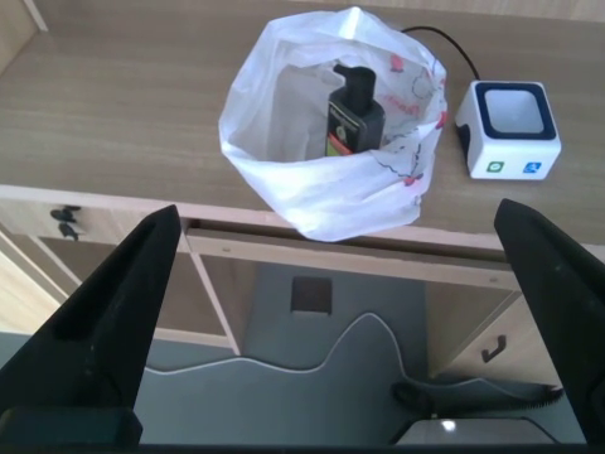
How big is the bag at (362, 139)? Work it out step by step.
Real span: about 26.1 cm
Endpoints: (240, 68), (430, 179)
Span in the image = sqrt((430 - 240)^2 + (179 - 68)^2) = 220 px
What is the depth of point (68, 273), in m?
0.785
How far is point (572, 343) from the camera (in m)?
0.091
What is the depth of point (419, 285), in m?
1.222
